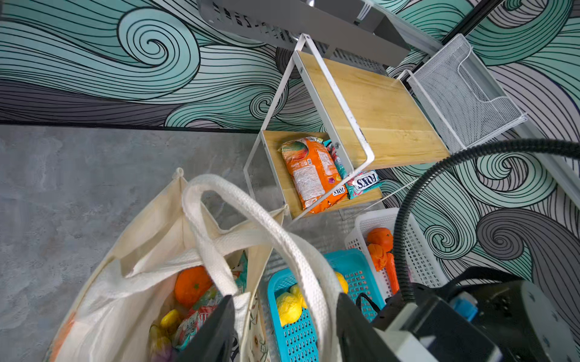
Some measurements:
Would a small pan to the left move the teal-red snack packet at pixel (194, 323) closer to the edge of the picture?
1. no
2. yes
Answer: 1.
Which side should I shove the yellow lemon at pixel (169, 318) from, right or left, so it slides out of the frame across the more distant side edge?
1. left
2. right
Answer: 1.
